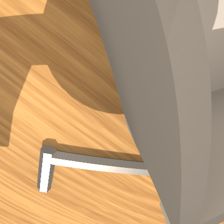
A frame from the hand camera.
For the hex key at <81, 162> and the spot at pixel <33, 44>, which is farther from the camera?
hex key at <81, 162>
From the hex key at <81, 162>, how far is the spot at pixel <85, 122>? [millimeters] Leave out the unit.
23
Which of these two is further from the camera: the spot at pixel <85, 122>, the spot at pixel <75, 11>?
spot at pixel <85, 122>
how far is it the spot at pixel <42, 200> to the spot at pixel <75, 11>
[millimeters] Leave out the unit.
126
